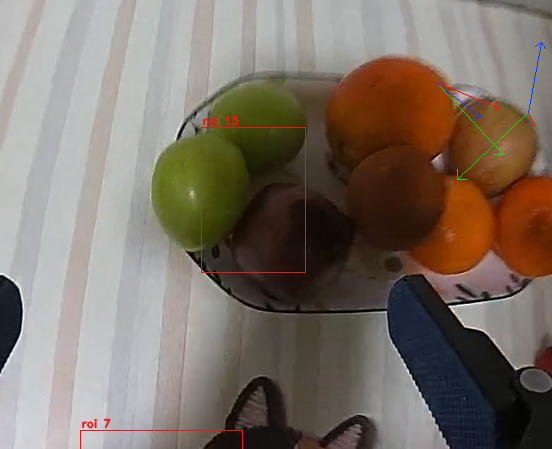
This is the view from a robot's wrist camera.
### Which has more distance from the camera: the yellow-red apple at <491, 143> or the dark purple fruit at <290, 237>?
the yellow-red apple

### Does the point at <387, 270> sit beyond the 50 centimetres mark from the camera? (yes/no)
no

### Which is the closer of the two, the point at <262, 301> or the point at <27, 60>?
the point at <262, 301>

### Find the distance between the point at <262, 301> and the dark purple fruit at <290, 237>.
5.2 centimetres

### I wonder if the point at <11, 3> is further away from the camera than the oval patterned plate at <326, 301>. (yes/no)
yes

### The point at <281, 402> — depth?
28.7 centimetres

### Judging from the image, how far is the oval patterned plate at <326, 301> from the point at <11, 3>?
34.7 centimetres

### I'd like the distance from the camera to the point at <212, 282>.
30.2 centimetres

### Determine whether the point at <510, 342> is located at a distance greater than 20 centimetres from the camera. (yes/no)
yes

